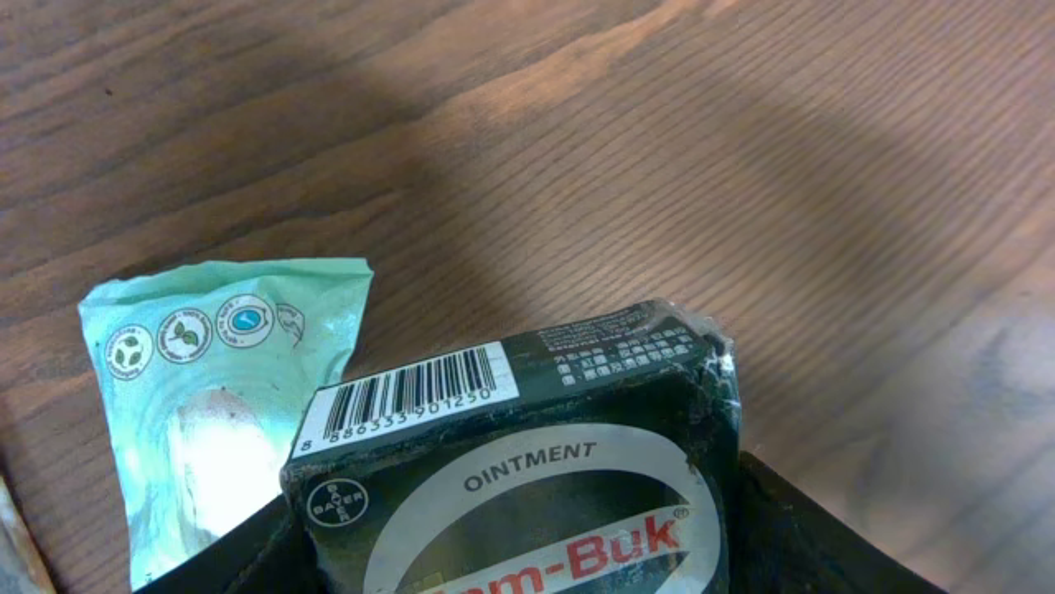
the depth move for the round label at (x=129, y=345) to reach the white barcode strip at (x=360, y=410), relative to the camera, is closer
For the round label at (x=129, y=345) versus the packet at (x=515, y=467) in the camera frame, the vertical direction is up.
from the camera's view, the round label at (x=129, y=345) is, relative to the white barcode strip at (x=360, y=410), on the left.
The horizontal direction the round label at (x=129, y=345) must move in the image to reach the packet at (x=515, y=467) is right.
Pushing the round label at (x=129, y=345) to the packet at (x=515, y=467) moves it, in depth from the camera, closer
